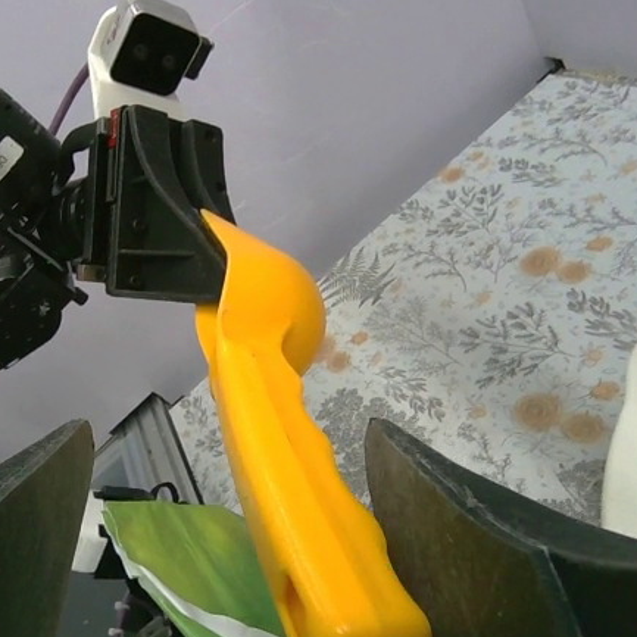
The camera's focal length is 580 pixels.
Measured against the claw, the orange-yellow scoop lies right.
